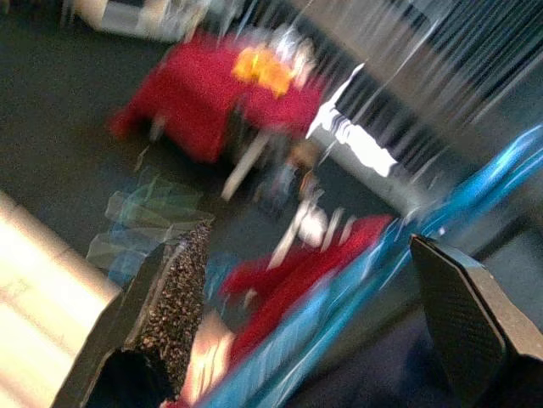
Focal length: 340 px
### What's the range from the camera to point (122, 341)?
2.6 inches.

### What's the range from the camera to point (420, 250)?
4.2 inches.

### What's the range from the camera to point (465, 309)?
3.1 inches.

